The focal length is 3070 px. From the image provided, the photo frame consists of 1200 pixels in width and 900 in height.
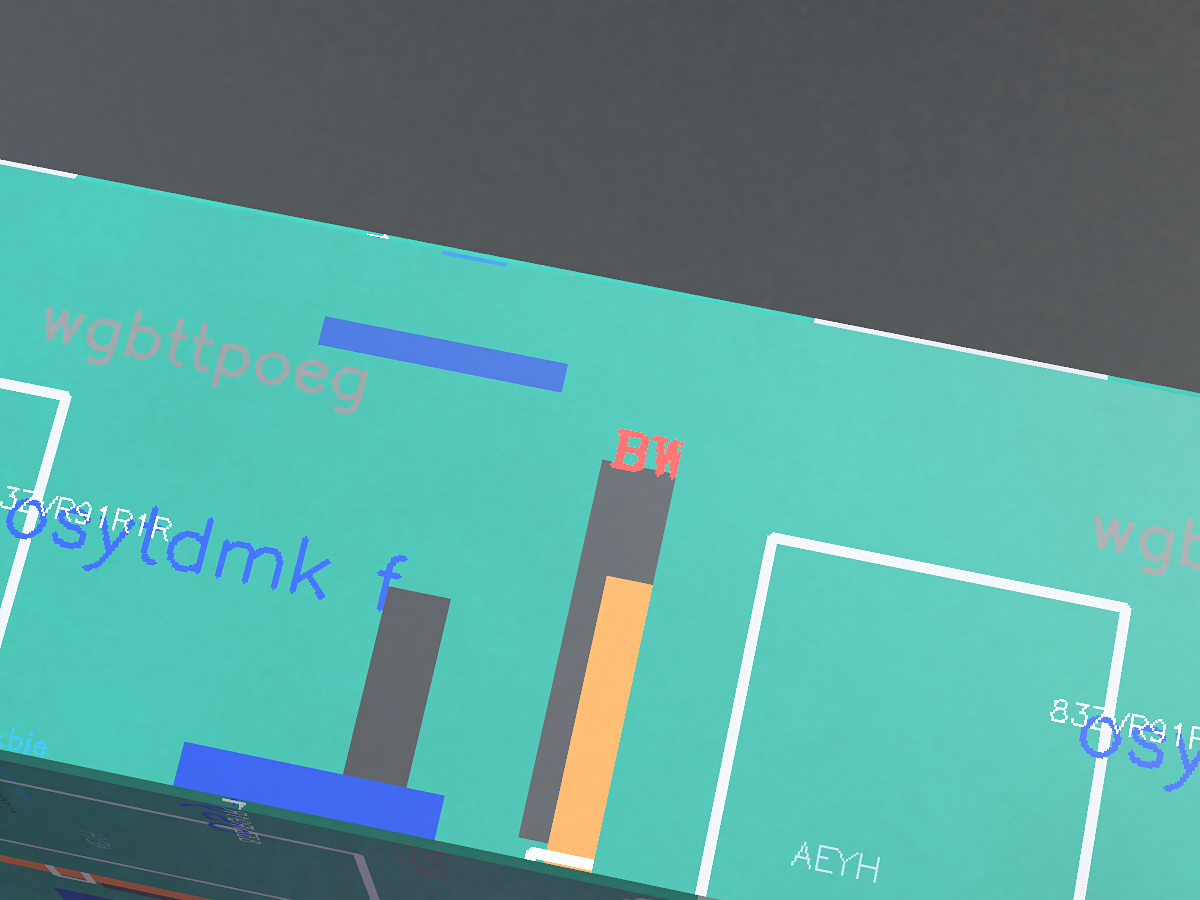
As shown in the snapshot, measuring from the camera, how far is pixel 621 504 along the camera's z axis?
0.29 m

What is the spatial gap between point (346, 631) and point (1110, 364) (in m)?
0.34

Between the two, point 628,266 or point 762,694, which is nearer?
point 762,694

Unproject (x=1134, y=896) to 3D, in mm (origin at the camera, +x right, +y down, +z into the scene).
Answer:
(48, 40, 276)

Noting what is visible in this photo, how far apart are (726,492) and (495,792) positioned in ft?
0.12

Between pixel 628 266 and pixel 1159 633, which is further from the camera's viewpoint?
pixel 628 266

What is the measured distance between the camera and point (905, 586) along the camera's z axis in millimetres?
286

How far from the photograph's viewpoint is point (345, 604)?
0.29m

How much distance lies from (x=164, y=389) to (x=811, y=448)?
0.203 ft

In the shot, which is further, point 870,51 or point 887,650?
point 870,51

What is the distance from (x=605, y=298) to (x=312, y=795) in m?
0.06

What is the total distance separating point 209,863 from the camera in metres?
0.31

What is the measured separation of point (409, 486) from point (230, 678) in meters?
0.03

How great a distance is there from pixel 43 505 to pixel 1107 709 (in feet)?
0.33

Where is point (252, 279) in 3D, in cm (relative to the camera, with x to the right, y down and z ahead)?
(-3.4, -1.6, 29.6)

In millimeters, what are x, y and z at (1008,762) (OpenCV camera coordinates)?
(37, 29, 281)

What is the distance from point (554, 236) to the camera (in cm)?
60.9

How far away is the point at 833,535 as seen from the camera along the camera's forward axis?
288 mm

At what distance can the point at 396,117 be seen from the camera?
2.025 feet

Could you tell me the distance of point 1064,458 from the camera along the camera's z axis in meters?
0.29

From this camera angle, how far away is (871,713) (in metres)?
0.28
